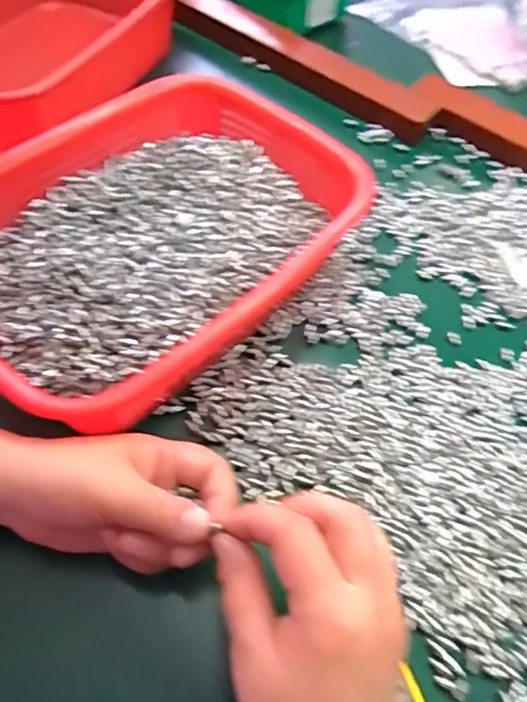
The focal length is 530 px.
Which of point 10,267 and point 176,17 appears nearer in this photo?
point 10,267

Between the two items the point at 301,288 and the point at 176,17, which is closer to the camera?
the point at 301,288

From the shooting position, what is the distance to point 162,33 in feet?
1.770

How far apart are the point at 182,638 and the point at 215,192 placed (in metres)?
0.303

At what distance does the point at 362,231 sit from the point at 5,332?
28.5 cm

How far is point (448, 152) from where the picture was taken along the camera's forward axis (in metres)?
0.523

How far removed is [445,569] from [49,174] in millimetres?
373

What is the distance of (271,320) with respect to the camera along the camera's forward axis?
15.23 inches

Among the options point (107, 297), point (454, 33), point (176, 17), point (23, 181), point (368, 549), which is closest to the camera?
point (368, 549)

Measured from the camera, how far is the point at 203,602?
293mm

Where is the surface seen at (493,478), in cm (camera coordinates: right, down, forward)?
(14.5, 8.2, 32.9)

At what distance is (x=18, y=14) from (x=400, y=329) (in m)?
0.540

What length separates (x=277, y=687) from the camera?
0.635 feet

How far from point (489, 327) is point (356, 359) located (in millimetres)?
109

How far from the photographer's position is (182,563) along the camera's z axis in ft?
0.813

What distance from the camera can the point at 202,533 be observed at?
23.9 cm

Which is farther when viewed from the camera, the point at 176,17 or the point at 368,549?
the point at 176,17

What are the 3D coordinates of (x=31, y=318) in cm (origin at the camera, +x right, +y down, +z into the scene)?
(-14.9, -1.9, 33.5)

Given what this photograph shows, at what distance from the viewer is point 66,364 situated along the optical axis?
0.323m

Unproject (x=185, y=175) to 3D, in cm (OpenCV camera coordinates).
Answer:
(-6.1, -13.5, 41.9)

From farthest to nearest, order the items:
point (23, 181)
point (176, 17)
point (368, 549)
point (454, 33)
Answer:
1. point (454, 33)
2. point (176, 17)
3. point (23, 181)
4. point (368, 549)

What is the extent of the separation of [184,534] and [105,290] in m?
0.175

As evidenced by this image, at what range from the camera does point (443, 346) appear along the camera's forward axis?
388 millimetres
